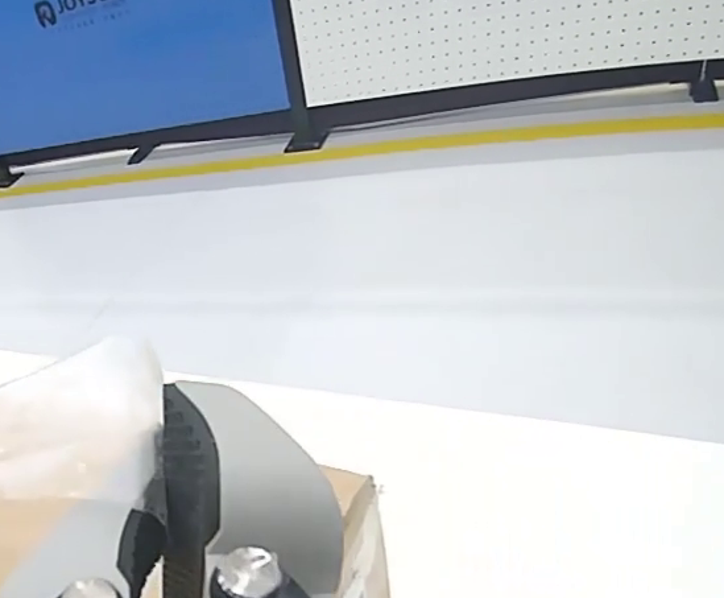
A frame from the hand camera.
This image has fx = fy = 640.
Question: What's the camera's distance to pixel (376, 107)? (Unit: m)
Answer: 2.422

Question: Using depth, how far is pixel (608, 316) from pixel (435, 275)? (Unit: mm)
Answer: 407

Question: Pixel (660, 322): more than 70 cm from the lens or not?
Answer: yes

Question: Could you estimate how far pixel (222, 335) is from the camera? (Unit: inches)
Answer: 63.8

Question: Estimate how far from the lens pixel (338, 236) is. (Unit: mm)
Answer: 1946

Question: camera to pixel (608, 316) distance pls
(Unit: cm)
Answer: 148.6

